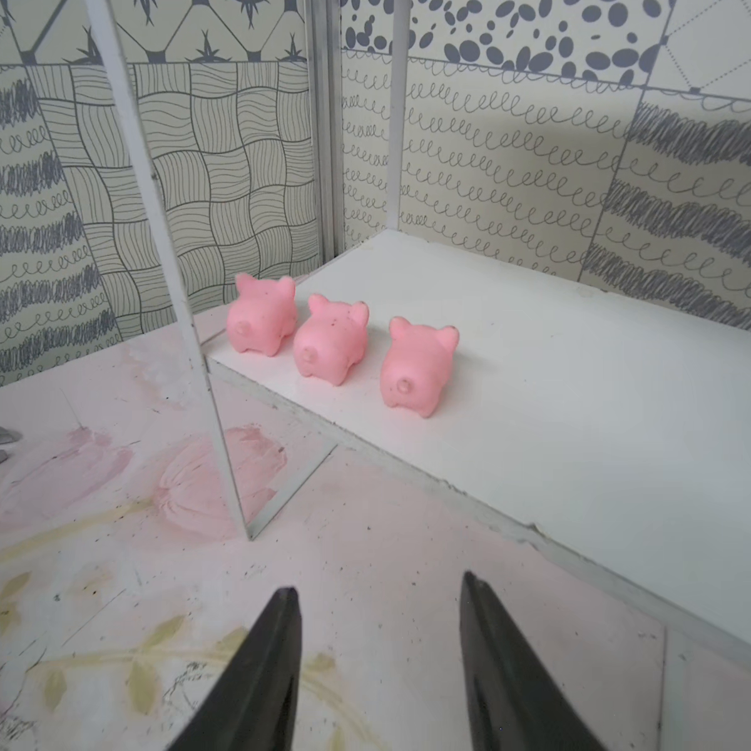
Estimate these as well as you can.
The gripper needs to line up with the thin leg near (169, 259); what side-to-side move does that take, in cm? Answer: Left: 9.3 cm
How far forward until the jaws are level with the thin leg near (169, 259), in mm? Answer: 121 mm
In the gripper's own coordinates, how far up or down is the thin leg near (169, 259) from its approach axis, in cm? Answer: Up: 4.5 cm
